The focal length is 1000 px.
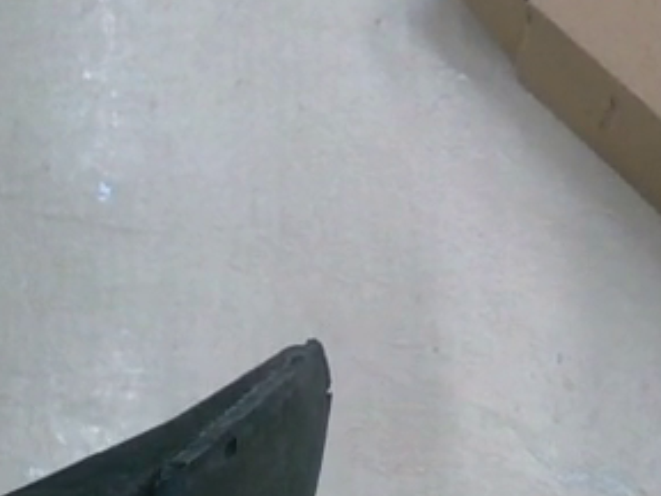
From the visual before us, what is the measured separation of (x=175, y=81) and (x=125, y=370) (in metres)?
0.08

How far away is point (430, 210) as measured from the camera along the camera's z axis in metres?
0.29

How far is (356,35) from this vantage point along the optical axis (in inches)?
11.99

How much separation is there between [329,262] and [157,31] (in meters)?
0.09

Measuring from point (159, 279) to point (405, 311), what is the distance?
7.0cm

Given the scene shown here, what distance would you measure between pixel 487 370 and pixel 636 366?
0.141 ft

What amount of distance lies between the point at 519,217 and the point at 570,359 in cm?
4.4

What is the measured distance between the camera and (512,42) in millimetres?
279

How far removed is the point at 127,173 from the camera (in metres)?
0.31

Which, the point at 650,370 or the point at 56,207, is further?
the point at 56,207

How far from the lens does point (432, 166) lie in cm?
29.6

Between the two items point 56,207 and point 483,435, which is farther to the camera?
point 56,207

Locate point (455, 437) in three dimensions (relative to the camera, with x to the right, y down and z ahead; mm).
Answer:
(36, 53, 285)

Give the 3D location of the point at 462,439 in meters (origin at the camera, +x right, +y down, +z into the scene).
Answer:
(0.038, 0.054, 0.285)

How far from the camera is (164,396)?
29.9cm

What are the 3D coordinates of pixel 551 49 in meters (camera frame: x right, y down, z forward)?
(0.056, -0.051, 0.248)

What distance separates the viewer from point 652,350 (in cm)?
27.9

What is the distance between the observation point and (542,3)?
0.764ft

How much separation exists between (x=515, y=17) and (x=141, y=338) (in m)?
0.14

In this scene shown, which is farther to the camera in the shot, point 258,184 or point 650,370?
point 258,184

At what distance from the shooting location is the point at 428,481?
0.28 metres
